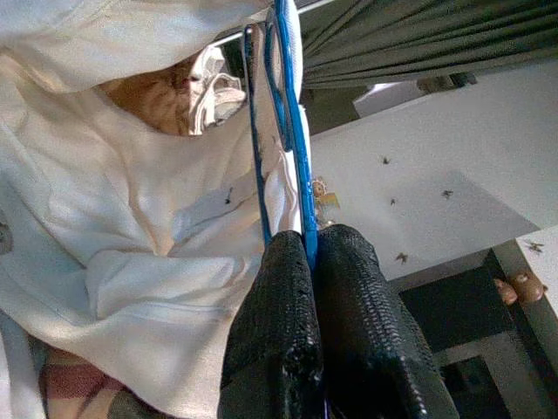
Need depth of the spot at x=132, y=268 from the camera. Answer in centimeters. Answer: Around 19.9 centimeters.
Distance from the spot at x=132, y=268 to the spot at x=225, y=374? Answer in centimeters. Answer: Roughly 15.6 centimeters in a straight line.
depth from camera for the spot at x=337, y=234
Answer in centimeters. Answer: Approximately 8.4 centimeters.
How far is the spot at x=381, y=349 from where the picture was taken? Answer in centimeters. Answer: 5.7 centimeters, roughly.
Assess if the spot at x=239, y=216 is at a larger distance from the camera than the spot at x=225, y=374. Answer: yes
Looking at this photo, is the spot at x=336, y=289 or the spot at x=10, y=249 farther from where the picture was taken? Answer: Probably the spot at x=10, y=249.
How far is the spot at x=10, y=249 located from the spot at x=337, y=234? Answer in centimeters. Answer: My estimate is 21.2 centimeters.
